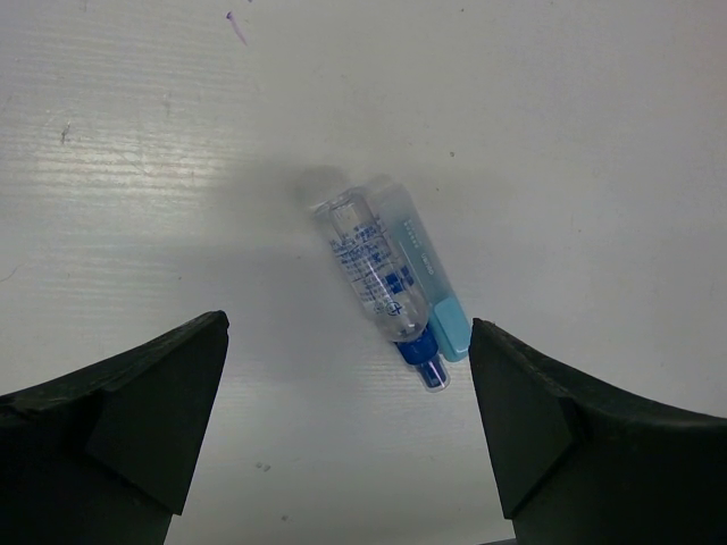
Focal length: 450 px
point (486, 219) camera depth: 28.2 centimeters
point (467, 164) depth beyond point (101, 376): 18.1 centimeters
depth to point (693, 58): 30.3 centimeters
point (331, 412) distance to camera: 27.7 centimeters
